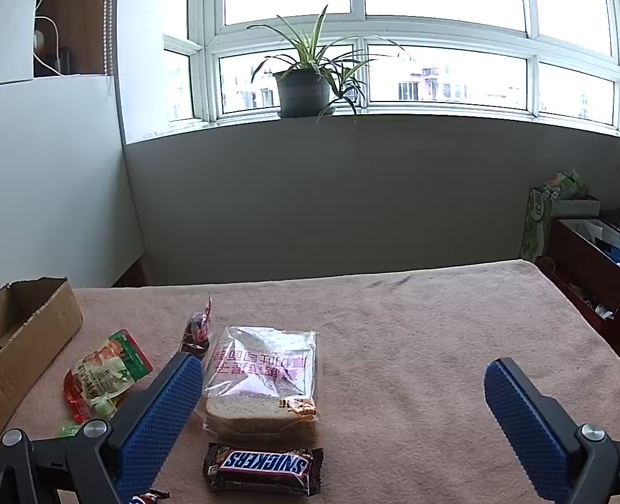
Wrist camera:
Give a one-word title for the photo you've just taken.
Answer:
Snacks
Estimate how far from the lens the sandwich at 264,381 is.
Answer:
About 23.4 centimeters.
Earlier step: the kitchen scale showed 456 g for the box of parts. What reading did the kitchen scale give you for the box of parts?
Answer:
The kitchen scale read 456 g for the box of parts.
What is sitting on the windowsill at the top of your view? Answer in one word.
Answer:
Plant
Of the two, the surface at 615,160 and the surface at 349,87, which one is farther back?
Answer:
The surface at 615,160.
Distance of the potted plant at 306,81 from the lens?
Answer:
About 73.4 centimeters.
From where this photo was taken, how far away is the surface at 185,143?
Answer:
About 80.0 centimeters.
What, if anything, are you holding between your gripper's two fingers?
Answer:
Nothing, the gripper is open
